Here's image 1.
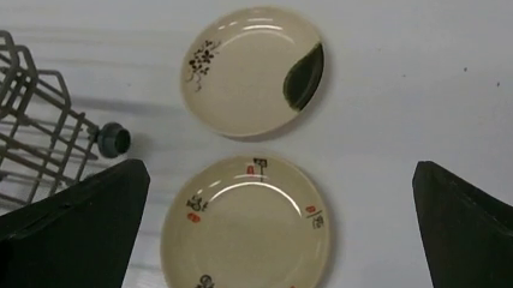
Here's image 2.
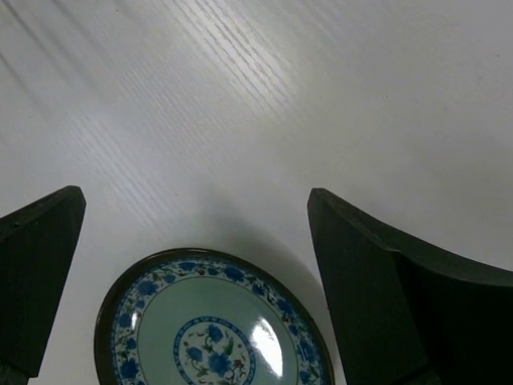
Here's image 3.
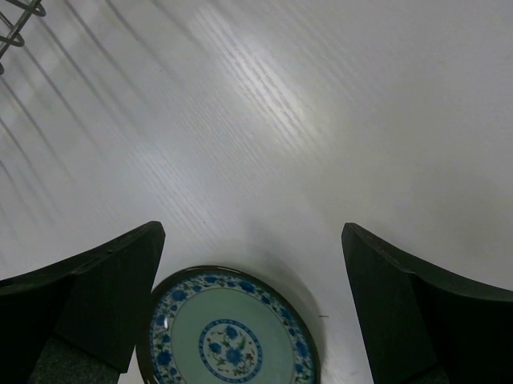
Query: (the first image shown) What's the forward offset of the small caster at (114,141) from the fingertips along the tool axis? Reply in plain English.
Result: The small caster at (114,141): 18.4cm.
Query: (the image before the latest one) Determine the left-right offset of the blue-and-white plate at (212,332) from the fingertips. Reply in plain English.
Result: That's 0.8cm to the right.
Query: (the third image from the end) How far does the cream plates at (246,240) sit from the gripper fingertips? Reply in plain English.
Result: 28.7cm away.
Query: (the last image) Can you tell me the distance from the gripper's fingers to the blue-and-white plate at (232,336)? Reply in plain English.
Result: approx 14.0cm
